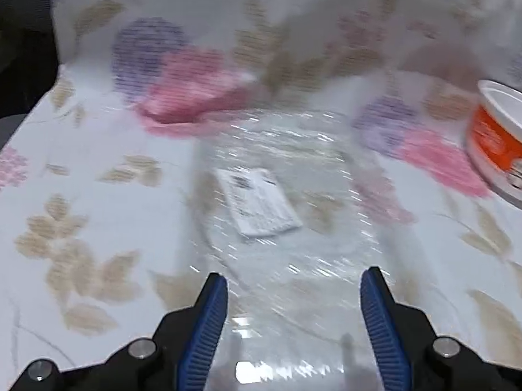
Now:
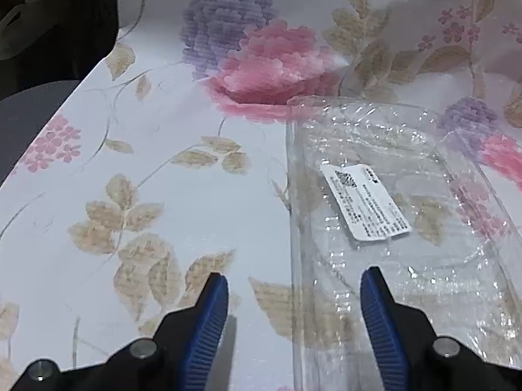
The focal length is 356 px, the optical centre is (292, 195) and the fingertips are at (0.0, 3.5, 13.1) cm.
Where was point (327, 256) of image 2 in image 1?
[219, 250]
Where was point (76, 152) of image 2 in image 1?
[23, 177]
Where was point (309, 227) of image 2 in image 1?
[205, 226]
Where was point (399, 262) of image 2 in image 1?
[286, 253]
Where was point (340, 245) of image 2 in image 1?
[231, 240]
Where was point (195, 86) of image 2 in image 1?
[123, 111]
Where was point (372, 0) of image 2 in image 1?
[270, 17]
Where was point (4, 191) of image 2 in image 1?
out of view
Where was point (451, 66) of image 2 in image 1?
[363, 69]
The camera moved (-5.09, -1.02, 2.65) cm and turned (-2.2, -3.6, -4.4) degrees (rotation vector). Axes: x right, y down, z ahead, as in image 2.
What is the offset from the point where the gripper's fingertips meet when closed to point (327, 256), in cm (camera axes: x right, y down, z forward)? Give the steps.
In image 1: (219, 250)
Lens distortion: small
With the camera's turn undone = (219, 250) rotated by (2.2, 3.6, 4.4) degrees = (239, 231)
Parallax in x = 239 - 327 = -88 px
Pixels from centre = 239 - 292 = -53 px
Depth = (focal length * move right - pixels from centre * move ahead) / parallax = (356 * (-5.09) - (-53) * 2.65) / (-88) = (-1812.04 - (-140.45)) / (-88) = -1671.59 / (-88) = 19.0 cm
Right of the camera = (x - centre x) * depth / focal length = (327 - 292) * 19.0 / 356 = 1.9 cm
Down from the camera = (y - centre y) * depth / focal length = (256 - 195) * 19.0 / 356 = 3.3 cm
Offset = (right, down, depth) - fingertips = (1.9, 3.3, 19.0) - (0.0, 3.5, 13.1) = (1.9, -0.2, 5.9) cm
Between the fingers? no
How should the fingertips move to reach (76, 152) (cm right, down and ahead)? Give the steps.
In image 1: (23, 177)
Lens distortion: too large to triangulate
Depth ≈ 20.6 cm
Right of the camera ≈ -14.5 cm
Down from the camera ≈ -2.9 cm
Offset = (right, down, depth) - fingertips = (-14.5, -2.9, 20.6) - (0.0, 3.5, 13.1) = (-14.5, -6.4, 7.5) cm
Between the fingers? no
